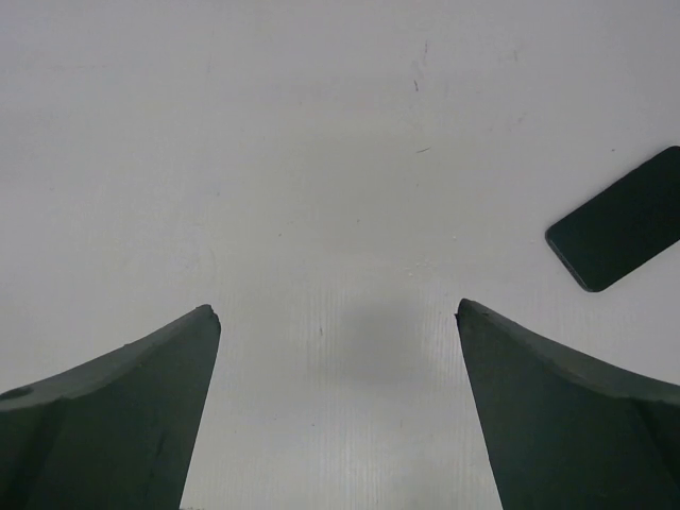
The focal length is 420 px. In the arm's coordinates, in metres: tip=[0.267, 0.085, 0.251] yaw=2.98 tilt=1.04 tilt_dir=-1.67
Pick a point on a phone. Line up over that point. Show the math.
Phone: at (627, 223)
Where the gripper would land: (367, 320)
Error right in the image: about 0.232 m
Error up in the image: about 0.083 m
Image right, in the arm's axes = (cos(yaw), sin(yaw)) = (cos(2.98), sin(2.98)) = (-0.987, 0.161)
Image up, in the arm's axes = (-sin(yaw), cos(yaw)) = (-0.161, -0.987)
Move = error right * image right + error up * image up = 0.232 * (-0.987, 0.161) + 0.083 * (-0.161, -0.987) = (-0.242, -0.045) m
Target = tip + move = (0.267, 0.085) + (-0.242, -0.045) = (0.025, 0.040) m
Distance to move = sqrt((-0.242)^2 + (-0.045)^2) = 0.246 m
Lined up to begin with (within 0.02 m)? 0.246 >= 0.02, so no
